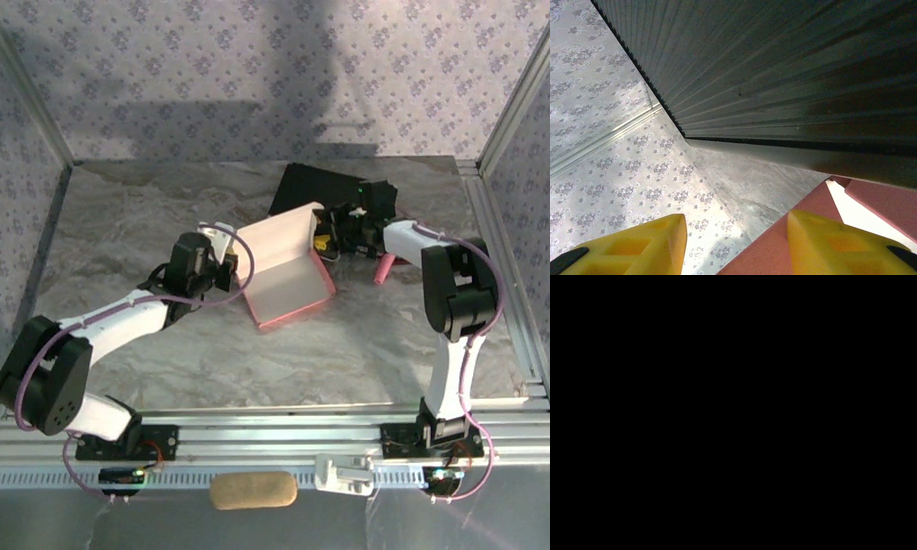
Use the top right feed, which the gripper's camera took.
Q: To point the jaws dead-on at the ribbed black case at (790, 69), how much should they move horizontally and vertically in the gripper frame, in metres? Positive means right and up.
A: [+0.011, +0.065]
